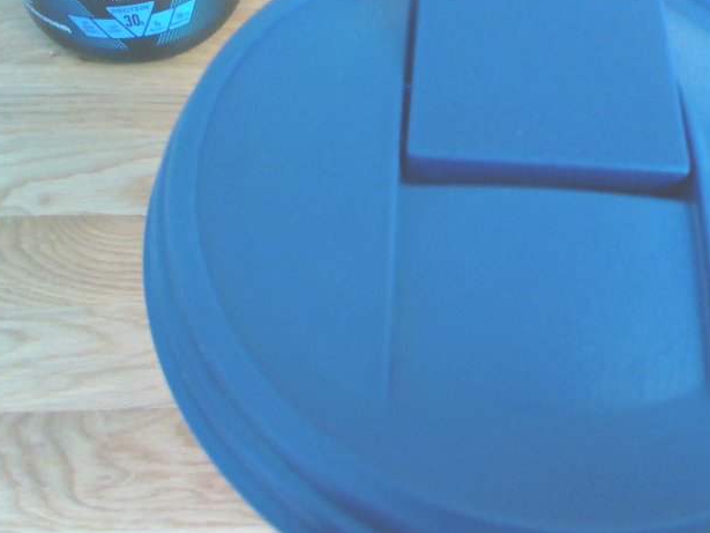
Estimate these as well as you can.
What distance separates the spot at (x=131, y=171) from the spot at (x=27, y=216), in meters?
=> 0.055
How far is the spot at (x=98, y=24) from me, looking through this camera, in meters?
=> 0.368
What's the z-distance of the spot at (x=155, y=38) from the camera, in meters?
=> 0.379
